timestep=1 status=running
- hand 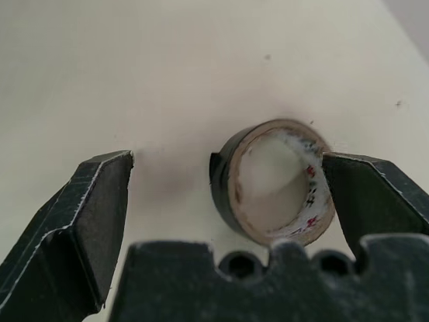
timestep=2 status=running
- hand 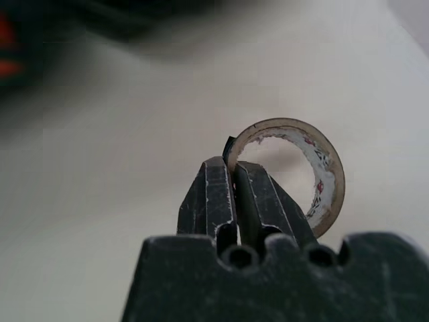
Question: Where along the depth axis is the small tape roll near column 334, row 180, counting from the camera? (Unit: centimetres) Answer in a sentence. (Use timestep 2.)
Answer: The depth of the small tape roll near column 334, row 180 is 9.8 cm.

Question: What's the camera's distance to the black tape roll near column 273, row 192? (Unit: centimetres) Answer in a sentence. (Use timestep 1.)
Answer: The black tape roll near column 273, row 192 lies at roughly 12.4 cm from the camera.

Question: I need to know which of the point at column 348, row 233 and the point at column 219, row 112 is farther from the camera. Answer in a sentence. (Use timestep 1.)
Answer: Between the point at column 348, row 233 and the point at column 219, row 112, the object deeper in the scene is the point at column 219, row 112.

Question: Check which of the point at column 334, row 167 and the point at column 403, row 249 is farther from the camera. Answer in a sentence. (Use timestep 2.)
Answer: Of the point at column 334, row 167 and the point at column 403, row 249, the one with the larger depth is the point at column 334, row 167.

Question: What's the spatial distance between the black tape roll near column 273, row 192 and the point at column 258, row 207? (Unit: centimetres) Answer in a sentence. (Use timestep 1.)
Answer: The actual distance between the black tape roll near column 273, row 192 and the point at column 258, row 207 is close to 0.9 cm.

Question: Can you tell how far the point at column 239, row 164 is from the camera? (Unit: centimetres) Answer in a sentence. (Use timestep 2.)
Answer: The point at column 239, row 164 lies at roughly 9.4 cm from the camera.

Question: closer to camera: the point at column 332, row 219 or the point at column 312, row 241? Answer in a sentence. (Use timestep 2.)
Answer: Of the point at column 332, row 219 and the point at column 312, row 241, the one in front from the camera's view is the point at column 312, row 241.

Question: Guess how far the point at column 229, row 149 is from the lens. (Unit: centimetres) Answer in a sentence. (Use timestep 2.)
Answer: The point at column 229, row 149 has a depth from the camera of 9.9 cm.

